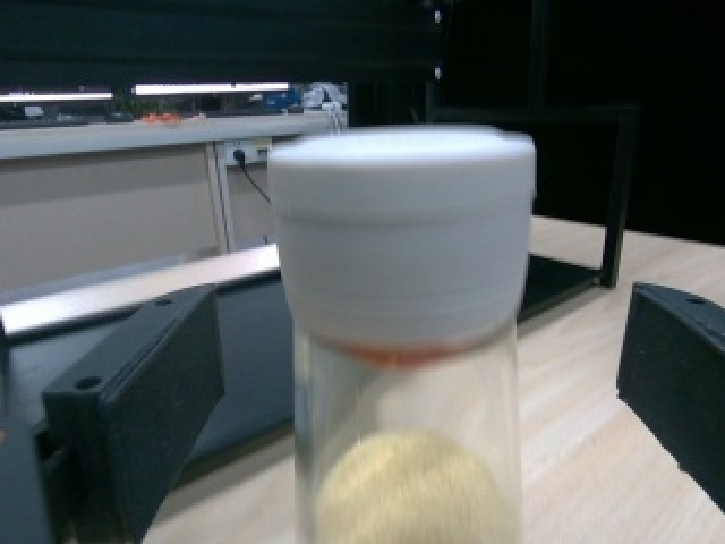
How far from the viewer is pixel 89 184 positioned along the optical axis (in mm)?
1348

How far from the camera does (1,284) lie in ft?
4.162

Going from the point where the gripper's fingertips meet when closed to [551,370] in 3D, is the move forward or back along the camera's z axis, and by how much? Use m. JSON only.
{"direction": "forward", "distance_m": 0.171}

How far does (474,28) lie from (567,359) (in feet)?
3.782

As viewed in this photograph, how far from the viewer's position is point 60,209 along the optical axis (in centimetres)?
132.1

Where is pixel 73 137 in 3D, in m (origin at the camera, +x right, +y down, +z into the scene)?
(-0.740, -0.346, 1.284)

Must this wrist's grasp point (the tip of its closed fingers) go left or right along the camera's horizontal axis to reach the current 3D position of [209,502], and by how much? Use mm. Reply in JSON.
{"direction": "left", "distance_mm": 74}

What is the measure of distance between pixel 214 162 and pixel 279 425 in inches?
54.94

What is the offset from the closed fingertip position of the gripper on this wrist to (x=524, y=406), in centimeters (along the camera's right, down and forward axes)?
(7.0, 6.2, 13.7)

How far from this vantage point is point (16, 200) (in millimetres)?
1265

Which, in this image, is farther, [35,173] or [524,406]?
[35,173]

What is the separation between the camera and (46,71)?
25.3cm

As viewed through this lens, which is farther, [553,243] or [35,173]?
[35,173]

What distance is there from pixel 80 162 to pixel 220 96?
591mm

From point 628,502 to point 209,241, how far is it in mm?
1516

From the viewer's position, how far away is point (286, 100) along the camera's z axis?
1.882 meters

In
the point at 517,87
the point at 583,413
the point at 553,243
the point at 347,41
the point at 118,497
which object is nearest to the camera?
the point at 118,497

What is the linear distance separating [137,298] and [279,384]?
20.9cm

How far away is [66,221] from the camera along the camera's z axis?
133.4cm

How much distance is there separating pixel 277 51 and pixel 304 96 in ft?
5.488

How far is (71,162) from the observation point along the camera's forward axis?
1314 millimetres

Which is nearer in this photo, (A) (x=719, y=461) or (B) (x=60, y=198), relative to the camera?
(A) (x=719, y=461)

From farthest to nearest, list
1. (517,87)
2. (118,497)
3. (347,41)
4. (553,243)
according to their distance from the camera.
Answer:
(517,87)
(553,243)
(347,41)
(118,497)

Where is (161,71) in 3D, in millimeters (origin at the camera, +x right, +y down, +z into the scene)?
(-113, -113, 281)

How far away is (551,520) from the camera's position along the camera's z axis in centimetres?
17.9

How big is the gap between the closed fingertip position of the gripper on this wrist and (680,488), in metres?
0.158

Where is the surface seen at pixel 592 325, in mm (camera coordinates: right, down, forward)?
(162, 38, 340)
